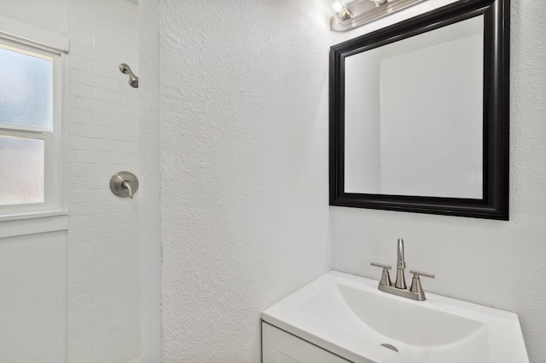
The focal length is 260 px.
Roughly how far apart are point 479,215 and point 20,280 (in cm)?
208

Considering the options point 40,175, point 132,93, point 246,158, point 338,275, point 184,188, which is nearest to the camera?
point 184,188

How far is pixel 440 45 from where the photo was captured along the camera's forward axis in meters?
0.97

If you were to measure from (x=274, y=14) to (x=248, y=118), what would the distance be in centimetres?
41

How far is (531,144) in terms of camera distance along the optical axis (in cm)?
81

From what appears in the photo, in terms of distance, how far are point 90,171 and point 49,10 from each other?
885 mm

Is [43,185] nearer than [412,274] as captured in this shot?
No

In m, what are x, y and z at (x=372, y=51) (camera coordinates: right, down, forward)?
(0.44, -0.57, 1.13)

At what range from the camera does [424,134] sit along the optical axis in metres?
1.01

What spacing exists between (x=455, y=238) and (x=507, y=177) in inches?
10.4

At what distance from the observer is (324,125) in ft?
3.96

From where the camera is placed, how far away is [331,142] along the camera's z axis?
123 cm

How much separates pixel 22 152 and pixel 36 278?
2.21ft

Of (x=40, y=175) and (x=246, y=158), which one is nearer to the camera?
(x=246, y=158)

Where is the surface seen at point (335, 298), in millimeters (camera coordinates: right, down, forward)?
(256, 478, 1046)

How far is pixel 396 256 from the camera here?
3.51ft

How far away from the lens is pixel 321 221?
1188 millimetres

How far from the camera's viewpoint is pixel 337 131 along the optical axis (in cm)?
122

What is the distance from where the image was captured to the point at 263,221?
879mm

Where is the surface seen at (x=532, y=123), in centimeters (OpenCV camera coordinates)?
(82, -18, 81)

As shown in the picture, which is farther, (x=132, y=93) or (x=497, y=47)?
(x=132, y=93)

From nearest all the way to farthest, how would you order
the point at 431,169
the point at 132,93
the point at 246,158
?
the point at 246,158
the point at 431,169
the point at 132,93

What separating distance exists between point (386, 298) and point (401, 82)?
86 centimetres
